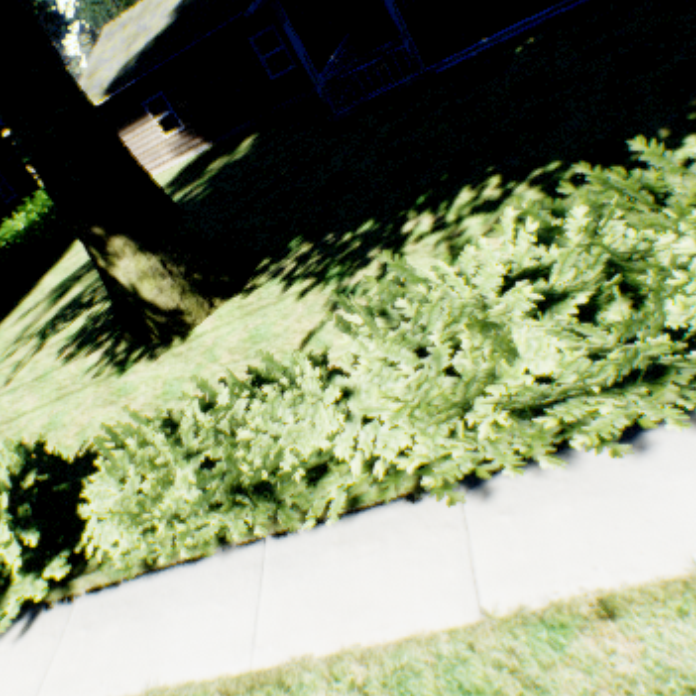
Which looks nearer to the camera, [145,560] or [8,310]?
[145,560]

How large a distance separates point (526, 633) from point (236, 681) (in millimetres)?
2110

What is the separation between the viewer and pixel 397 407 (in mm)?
5219

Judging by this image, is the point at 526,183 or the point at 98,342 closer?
the point at 526,183

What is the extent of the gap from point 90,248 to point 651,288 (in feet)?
26.7

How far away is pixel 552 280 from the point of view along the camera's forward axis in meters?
5.11

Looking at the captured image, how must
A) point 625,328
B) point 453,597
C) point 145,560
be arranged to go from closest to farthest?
point 625,328 → point 453,597 → point 145,560

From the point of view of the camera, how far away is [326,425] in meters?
5.68

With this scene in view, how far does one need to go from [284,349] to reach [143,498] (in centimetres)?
305

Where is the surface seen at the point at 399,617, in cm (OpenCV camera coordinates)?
(31, 182, 472)

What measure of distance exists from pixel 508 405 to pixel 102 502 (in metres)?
4.21

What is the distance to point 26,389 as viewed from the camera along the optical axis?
12.1 metres

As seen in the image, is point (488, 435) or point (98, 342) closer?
point (488, 435)

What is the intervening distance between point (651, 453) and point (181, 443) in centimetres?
398

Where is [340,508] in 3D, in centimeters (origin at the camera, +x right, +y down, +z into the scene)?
(-11, 131, 554)

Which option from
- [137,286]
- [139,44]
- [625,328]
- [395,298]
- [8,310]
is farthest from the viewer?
[139,44]

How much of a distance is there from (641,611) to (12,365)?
44.2 feet

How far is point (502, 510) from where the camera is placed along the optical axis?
501cm

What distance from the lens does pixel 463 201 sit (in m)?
9.38

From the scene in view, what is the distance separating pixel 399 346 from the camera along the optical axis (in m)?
5.17

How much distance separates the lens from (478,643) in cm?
435

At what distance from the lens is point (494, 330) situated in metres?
5.10

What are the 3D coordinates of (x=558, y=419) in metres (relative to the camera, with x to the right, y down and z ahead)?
(1.46, 0.47, 4.90)
